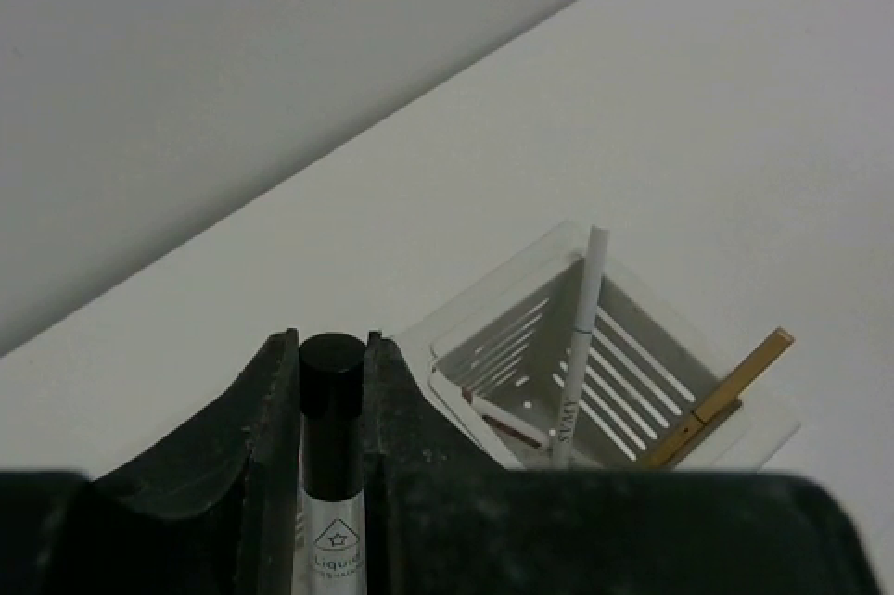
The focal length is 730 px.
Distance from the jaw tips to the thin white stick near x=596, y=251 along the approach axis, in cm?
Approx. 9.3 centimetres.
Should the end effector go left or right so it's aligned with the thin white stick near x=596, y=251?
Right, judging by the image.
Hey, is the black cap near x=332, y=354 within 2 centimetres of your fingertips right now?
Yes
